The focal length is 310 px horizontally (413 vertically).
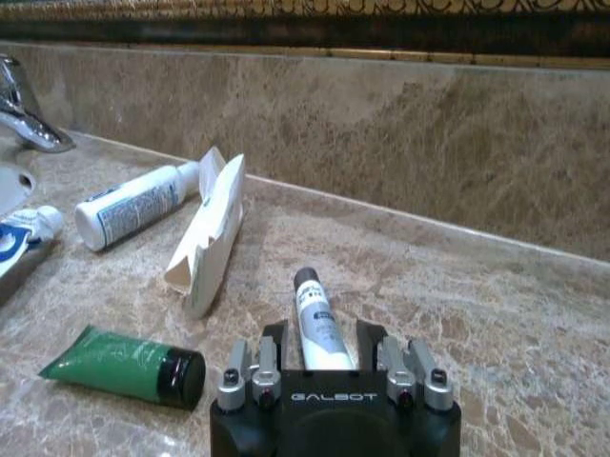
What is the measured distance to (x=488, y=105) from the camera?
0.940ft

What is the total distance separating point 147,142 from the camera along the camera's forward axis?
1.754 feet

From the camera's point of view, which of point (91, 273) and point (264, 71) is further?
point (264, 71)

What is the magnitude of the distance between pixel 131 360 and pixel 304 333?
10.6cm

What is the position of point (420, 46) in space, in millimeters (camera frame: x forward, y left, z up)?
(298, -110, 138)

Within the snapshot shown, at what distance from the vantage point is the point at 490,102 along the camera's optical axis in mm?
285

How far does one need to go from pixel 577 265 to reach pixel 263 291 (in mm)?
284

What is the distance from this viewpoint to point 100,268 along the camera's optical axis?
0.953ft

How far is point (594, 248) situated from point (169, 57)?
0.54 meters

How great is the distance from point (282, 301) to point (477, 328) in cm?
15.0

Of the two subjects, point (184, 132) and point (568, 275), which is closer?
point (568, 275)

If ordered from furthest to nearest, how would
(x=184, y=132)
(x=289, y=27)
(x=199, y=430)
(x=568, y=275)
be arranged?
1. (x=184, y=132)
2. (x=289, y=27)
3. (x=568, y=275)
4. (x=199, y=430)

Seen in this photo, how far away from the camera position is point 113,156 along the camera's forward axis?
1.721 ft

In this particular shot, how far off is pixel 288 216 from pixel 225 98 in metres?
0.17

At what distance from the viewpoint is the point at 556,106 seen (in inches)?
10.36

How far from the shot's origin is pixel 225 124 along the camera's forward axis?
0.44m

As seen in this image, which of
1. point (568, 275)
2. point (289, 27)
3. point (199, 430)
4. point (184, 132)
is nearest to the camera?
point (199, 430)

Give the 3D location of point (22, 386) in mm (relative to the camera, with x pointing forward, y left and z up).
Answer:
(198, 182, -72)

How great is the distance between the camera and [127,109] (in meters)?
0.53

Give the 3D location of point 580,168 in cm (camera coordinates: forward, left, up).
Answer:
(26.8, -23.9, 4.4)

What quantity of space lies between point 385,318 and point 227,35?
12.94 inches

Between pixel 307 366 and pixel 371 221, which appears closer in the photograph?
pixel 307 366

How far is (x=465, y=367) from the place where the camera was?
204 mm
